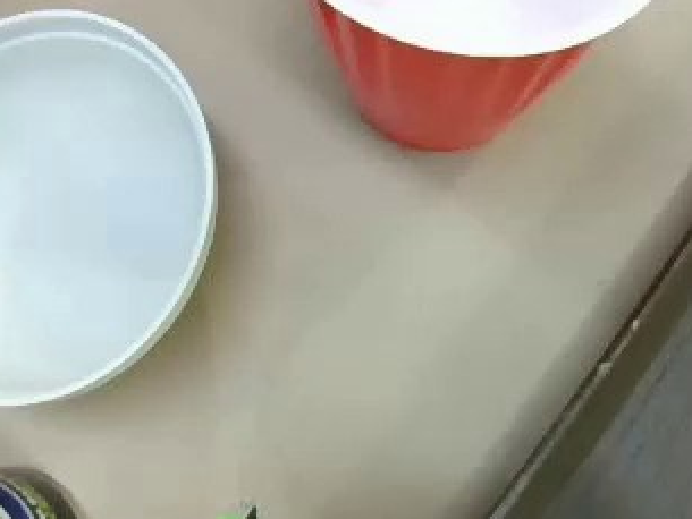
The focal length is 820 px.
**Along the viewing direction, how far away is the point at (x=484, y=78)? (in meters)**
Its depth is about 0.178 m.

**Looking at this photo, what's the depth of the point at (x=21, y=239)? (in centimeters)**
About 26.3 cm.

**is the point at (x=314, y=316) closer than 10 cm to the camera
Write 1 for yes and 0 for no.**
0

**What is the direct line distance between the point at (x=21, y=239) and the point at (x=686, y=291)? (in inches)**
It's about 8.6 in.

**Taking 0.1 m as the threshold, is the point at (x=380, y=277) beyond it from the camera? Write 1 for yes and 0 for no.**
1

